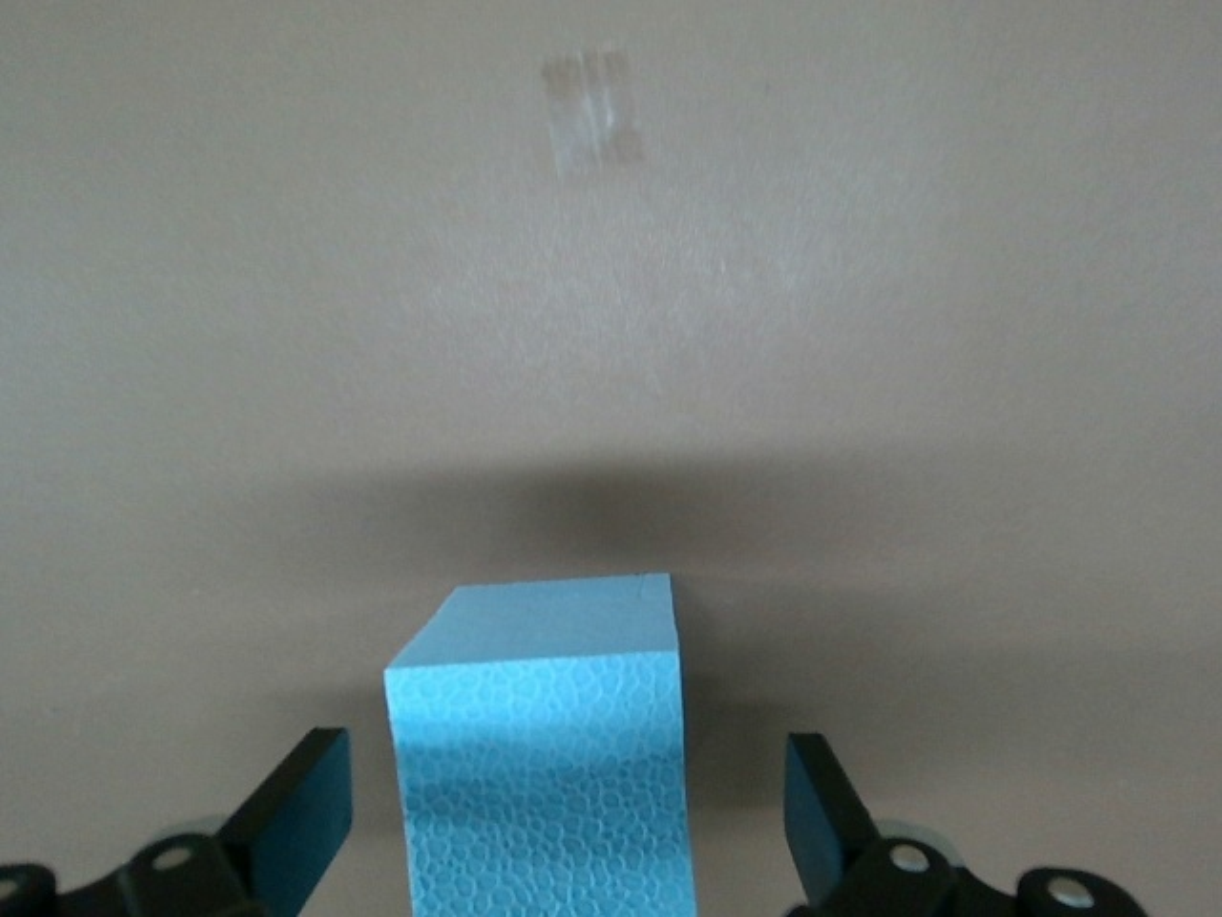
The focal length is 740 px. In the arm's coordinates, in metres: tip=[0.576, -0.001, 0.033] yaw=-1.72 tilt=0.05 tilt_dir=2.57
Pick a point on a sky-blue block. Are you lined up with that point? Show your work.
Sky-blue block: pixel (537, 698)
Going straight down, the gripper lands at: (570, 746)
Offset right in the picture ≈ -0.003 m
Offset up in the picture ≈ 0.023 m
Picture right, in the arm's axes = (cos(yaw), sin(yaw)) = (cos(-1.72), sin(-1.72)) = (-0.149, -0.989)
Picture up, in the arm's axes = (-sin(yaw), cos(yaw)) = (0.989, -0.149)
Move = offset right · picture right + offset up · picture up = -0.003 · (-0.149, -0.989) + 0.023 · (0.989, -0.149) = (0.023, 0.000) m
New position = tip + move = (0.576, -0.001) + (0.023, 0.000) = (0.599, -0.001) m
Length of the move = √(0.023² + 0.000²) = 0.023 m
Lined up (within 0.02 m)? 0.023 ≥ 0.02, so no
